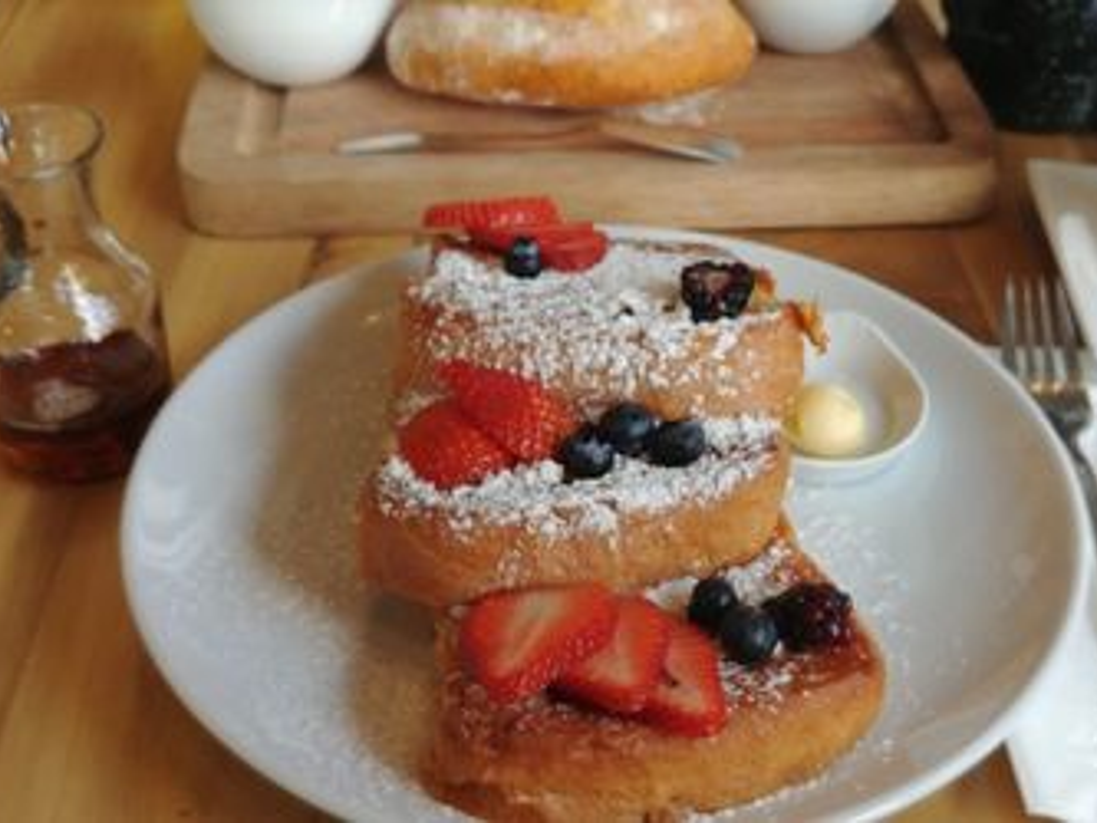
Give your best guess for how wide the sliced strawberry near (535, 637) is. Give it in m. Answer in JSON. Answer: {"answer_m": 0.023}
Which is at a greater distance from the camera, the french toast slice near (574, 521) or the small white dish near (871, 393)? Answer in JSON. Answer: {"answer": "small white dish"}
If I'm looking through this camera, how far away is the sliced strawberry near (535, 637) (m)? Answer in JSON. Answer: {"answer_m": 0.507}
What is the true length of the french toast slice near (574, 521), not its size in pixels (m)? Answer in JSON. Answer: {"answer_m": 0.107}
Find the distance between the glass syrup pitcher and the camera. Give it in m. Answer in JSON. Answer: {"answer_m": 0.616}
